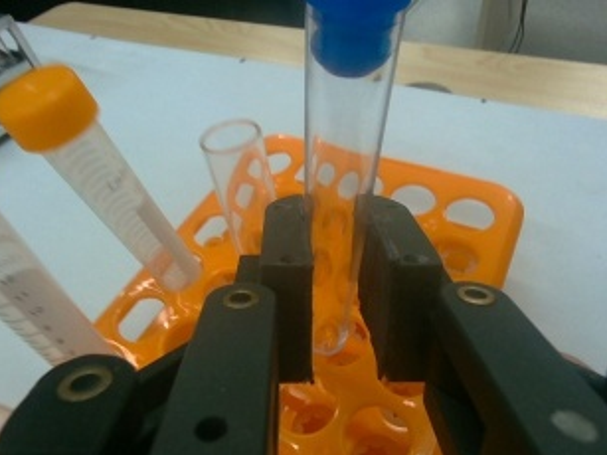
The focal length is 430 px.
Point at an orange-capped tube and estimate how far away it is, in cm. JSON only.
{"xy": [44, 107], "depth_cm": 9.7}
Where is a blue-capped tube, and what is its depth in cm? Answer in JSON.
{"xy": [352, 26], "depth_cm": 5.4}
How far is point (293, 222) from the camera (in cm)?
9.2
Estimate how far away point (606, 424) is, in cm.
4.8
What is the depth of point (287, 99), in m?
0.320
